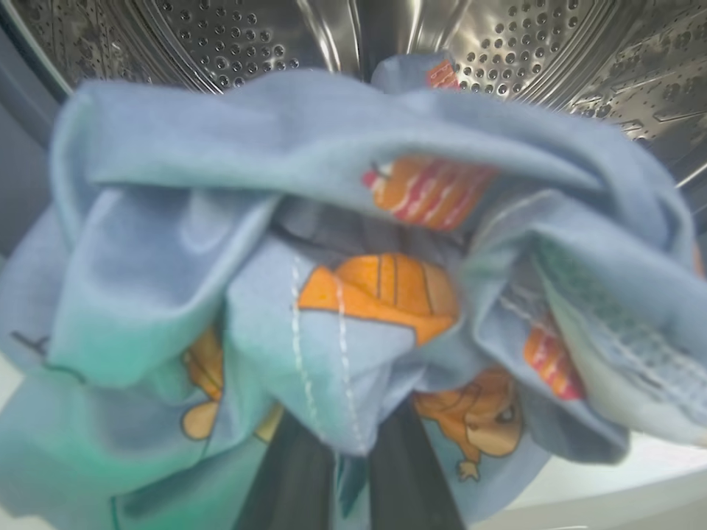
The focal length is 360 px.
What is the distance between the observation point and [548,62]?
1.112 ft

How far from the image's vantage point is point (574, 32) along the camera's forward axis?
0.317 meters

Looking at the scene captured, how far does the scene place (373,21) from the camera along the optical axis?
0.313 m

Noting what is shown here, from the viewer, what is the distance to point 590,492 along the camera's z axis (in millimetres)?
185

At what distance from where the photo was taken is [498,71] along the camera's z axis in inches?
13.68

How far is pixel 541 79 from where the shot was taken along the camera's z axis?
1.142 ft

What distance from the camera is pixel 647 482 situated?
17.7 cm

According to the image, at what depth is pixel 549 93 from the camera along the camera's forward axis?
1.151ft

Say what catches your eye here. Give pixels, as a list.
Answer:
- clothes (360,294)
